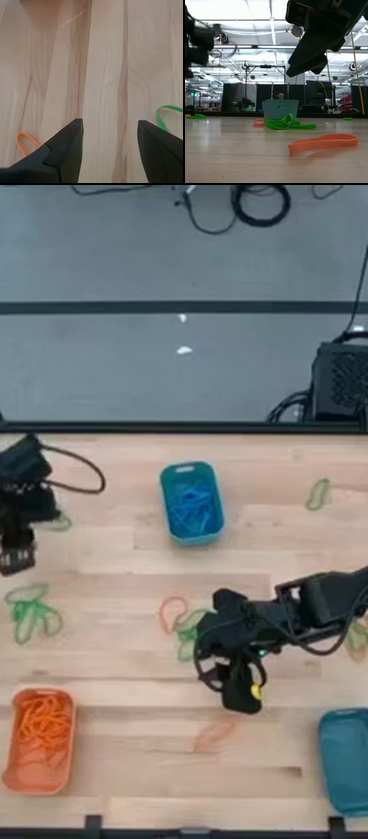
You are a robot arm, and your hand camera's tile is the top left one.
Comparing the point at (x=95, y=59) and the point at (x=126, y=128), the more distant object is the point at (x=95, y=59).
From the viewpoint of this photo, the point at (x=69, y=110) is 216 millimeters away.
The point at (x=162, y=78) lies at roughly 202 millimeters from the camera.
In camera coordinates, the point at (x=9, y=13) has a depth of 297 millimeters.
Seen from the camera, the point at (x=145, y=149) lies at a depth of 93 millimeters.
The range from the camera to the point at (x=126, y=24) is 237 millimeters.
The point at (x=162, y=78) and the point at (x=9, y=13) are 241 millimeters apart.
